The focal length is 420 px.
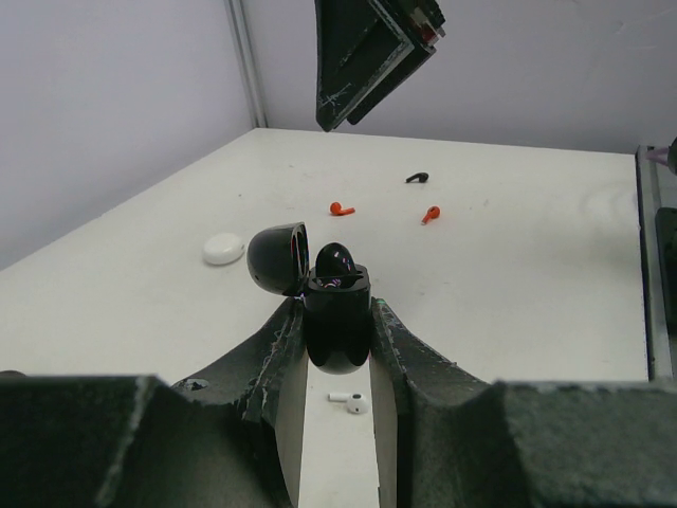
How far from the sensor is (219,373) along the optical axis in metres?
0.08

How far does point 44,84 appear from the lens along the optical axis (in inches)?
21.69

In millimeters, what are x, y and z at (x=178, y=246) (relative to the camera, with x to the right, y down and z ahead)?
(-206, -16, 530)

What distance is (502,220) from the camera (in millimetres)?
496

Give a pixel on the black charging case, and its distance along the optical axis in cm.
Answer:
(339,319), 12.1 cm

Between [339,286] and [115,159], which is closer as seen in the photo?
[339,286]

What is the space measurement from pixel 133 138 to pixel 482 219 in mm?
562

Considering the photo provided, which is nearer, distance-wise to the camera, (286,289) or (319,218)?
(286,289)

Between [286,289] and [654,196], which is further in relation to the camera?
[654,196]

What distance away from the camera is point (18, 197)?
0.55 m

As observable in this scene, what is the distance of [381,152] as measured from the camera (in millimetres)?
706

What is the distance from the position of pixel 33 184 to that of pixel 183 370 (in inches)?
15.78

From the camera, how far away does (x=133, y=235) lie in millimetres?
567

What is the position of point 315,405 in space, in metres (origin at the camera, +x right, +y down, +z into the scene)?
(-0.018, 0.113, 0.317)

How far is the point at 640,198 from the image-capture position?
0.51 meters

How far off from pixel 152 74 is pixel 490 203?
57.9 cm

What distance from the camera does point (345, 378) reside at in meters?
0.33

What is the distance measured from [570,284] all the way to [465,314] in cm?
11.1
